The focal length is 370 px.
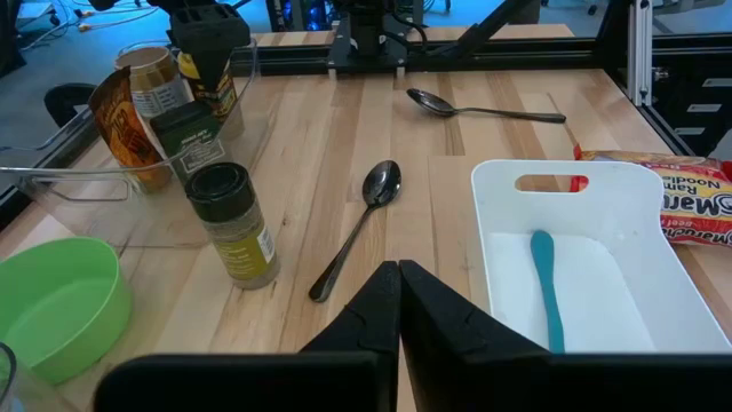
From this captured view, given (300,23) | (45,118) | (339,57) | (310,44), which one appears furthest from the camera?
(45,118)

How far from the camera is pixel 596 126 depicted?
457mm

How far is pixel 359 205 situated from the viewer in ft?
1.257

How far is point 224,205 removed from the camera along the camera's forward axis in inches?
9.88

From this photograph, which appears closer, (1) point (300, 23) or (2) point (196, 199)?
(2) point (196, 199)

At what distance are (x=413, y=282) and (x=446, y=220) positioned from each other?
28.1 centimetres

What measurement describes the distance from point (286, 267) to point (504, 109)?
35.8 cm

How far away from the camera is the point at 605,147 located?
42.9 centimetres

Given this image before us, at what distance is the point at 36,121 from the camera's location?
7.615 feet

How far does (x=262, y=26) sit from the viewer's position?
2.561 meters

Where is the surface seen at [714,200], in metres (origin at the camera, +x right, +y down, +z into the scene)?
(0.278, -0.007, 0.294)

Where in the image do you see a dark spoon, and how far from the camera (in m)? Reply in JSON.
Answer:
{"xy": [360, 223], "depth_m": 0.363}

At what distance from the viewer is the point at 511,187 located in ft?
1.009

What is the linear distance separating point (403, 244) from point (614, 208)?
0.180m

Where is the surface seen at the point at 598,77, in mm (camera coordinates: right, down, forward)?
(343, -197, 546)

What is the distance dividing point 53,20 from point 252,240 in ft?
16.080

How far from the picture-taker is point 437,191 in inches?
15.43

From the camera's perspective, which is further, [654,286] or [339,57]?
[339,57]
